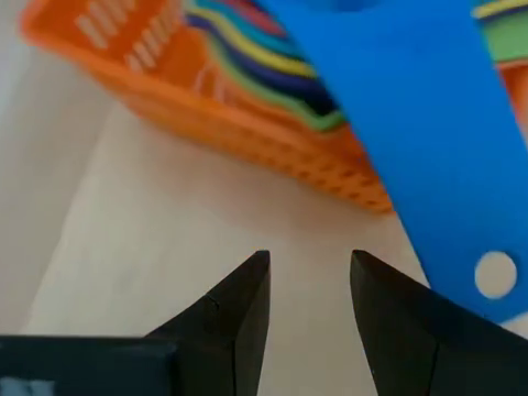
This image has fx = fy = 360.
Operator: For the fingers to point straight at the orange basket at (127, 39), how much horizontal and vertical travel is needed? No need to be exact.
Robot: 71 mm to the left and 68 mm up, then it's aligned.
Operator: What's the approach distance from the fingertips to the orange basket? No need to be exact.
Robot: Something like 60 mm.
